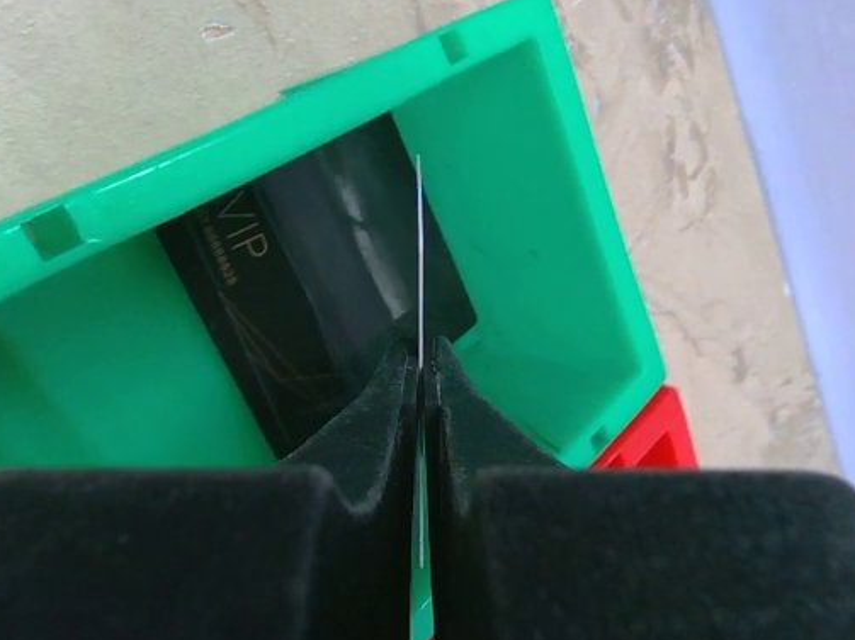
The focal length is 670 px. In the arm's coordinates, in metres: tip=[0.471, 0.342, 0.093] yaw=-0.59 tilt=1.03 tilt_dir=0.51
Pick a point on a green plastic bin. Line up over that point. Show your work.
Green plastic bin: pixel (46, 342)
Going straight down, the gripper lands at: (293, 327)
Gap right in the image ≈ -0.065 m
Gap up in the image ≈ 0.000 m
Image right, in the arm's axes = (cos(yaw), sin(yaw)) = (cos(-0.59), sin(-0.59)) = (0.831, -0.556)
Image up, in the arm's axes = (-sin(yaw), cos(yaw)) = (0.556, 0.831)
Move = gap right × image right + gap up × image up = -0.065 × (0.831, -0.556) + 0.000 × (0.556, 0.831) = (-0.054, 0.036) m
Target = tip + move = (0.471, 0.342) + (-0.054, 0.036) = (0.417, 0.378) m
Length of the move = √((-0.054)² + 0.036²) = 0.065 m
Lined up already (within 0.02 m)? 0.065 ≥ 0.02, so no
